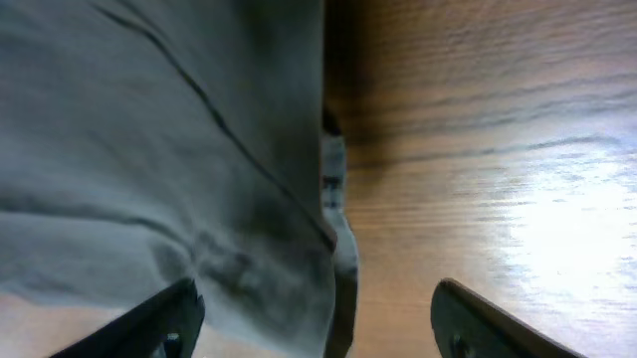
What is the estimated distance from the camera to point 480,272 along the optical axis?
129mm

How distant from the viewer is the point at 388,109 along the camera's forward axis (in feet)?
0.355

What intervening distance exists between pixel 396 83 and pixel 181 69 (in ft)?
0.247

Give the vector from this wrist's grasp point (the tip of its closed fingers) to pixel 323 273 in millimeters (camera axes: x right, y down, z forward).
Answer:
(4, 9, 53)

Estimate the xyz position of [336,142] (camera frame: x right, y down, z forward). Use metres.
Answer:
(0.008, -0.013, 0.118)

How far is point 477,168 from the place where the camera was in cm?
11.0

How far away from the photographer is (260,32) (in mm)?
103

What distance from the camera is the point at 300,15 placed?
98 mm

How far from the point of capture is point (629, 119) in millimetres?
93

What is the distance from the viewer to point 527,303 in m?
0.130

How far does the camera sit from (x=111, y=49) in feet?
0.387

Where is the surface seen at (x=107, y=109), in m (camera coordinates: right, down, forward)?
(-0.085, -0.028, 0.132)

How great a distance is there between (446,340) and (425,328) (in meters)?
0.074

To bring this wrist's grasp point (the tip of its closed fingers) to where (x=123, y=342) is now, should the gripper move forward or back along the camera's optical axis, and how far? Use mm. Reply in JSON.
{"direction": "back", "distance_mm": 36}

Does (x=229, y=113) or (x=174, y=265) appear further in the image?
(x=174, y=265)

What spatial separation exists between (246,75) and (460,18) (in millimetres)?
69

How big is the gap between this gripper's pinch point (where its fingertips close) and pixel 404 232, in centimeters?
5.1

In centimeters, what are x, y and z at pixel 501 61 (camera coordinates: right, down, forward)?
(5.4, -3.4, 9.4)

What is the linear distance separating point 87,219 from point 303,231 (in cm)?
11.8

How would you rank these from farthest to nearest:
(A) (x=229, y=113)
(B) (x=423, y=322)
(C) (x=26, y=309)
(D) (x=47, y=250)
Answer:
1. (C) (x=26, y=309)
2. (D) (x=47, y=250)
3. (B) (x=423, y=322)
4. (A) (x=229, y=113)

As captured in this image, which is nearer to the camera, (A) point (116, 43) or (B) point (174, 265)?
(A) point (116, 43)

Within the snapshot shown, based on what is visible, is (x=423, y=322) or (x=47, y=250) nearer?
(x=423, y=322)

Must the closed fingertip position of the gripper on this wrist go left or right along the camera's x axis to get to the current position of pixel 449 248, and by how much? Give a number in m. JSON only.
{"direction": "right", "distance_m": 0.053}

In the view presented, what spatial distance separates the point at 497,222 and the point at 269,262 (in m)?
0.097

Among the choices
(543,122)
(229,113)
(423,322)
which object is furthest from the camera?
(423,322)

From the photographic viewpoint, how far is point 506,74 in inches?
3.73

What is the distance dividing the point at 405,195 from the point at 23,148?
0.583 feet
